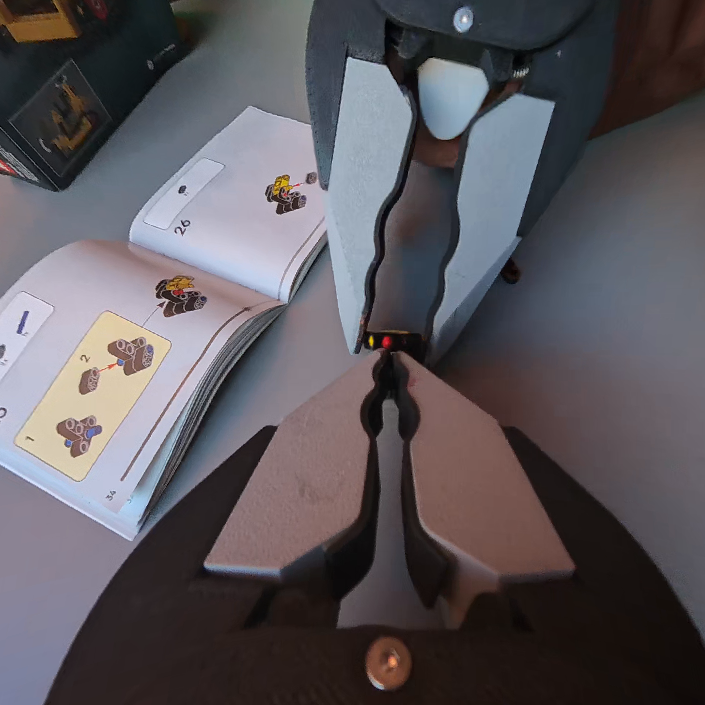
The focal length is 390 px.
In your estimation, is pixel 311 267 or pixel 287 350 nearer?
pixel 287 350

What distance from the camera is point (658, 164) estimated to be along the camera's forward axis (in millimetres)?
212

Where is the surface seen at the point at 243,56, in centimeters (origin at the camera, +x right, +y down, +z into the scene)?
(-7.2, -20.2, 30.5)

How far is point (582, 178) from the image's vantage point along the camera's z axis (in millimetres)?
214

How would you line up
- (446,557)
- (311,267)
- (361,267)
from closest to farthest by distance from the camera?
(446,557), (361,267), (311,267)

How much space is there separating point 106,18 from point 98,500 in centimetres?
27.0

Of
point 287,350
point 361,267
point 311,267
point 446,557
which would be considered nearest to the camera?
point 446,557

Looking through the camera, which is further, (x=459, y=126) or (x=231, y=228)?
(x=231, y=228)

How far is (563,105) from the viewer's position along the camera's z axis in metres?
0.13

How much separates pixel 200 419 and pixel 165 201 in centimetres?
13.2

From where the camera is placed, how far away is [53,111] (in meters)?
0.25

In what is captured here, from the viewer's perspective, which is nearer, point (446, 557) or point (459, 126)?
point (446, 557)

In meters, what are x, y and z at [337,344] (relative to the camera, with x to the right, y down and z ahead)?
(-0.005, -0.002, 0.187)

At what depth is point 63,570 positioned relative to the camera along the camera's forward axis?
15.7 centimetres

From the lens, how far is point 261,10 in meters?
0.33

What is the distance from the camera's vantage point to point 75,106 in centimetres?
25.6

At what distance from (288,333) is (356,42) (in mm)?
112

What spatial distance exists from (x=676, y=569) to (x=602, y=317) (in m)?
0.11

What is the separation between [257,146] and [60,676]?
26.0 centimetres

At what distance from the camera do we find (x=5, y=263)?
0.785 feet

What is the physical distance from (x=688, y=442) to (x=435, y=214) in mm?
161

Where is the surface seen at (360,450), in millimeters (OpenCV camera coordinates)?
(3, 23, 88)

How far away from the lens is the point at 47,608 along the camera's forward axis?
0.15 metres
